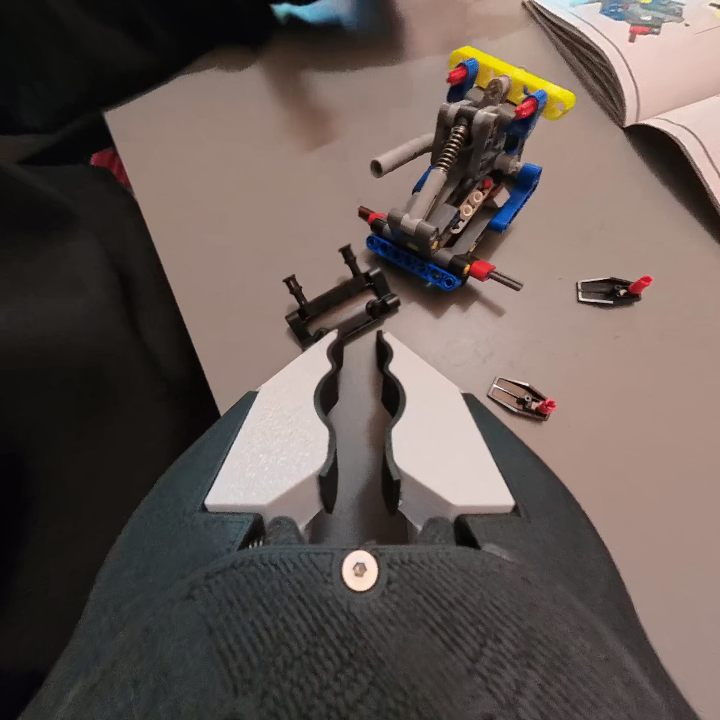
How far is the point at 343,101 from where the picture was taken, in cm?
Roughly 21.1cm.
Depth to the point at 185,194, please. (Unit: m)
Roughly 0.199m.
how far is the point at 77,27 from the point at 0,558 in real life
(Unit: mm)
Roughly 310mm.
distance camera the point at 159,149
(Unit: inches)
Roughly 8.4in.
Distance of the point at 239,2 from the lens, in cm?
Roughly 21.2cm.
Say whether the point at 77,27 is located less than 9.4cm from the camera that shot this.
No.
